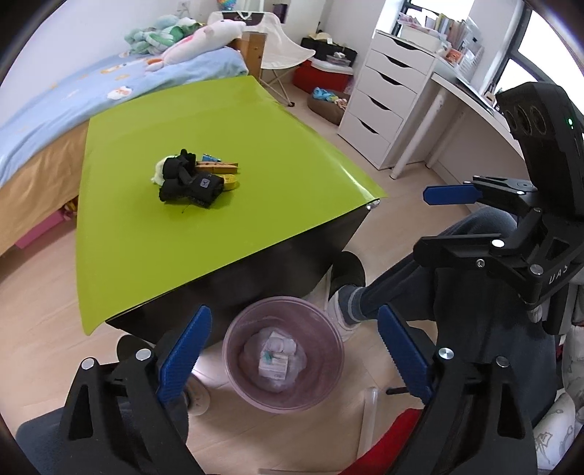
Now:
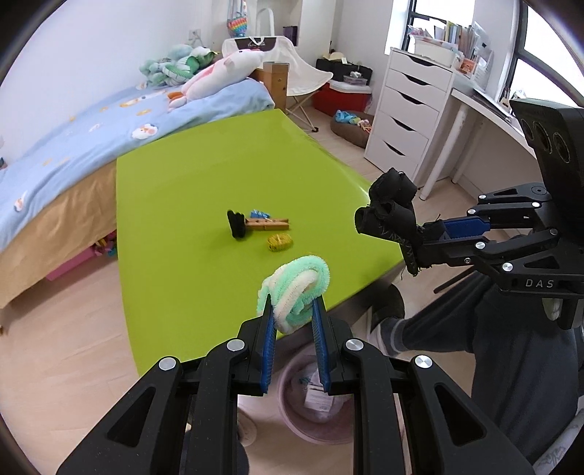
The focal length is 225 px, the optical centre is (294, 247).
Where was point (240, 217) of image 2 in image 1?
[192, 158]
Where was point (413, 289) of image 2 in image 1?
[373, 261]
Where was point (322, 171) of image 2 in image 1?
[282, 128]
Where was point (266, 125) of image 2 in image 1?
[236, 88]
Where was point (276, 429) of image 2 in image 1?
[230, 397]
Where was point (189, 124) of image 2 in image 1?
[162, 86]
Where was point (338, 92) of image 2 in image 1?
[319, 70]
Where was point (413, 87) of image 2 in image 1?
[393, 68]
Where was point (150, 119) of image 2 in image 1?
[126, 82]
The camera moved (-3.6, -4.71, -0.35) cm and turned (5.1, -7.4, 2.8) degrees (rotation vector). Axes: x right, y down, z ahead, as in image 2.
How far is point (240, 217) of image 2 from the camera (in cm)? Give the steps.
Match in image 1: (192, 158)
Lens distortion: too large to triangulate
Depth by eye ≈ 28.1 cm
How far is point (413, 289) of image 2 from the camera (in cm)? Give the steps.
Match in image 1: (373, 261)
Lens distortion: too large to triangulate
Depth by eye ≈ 70.9 cm
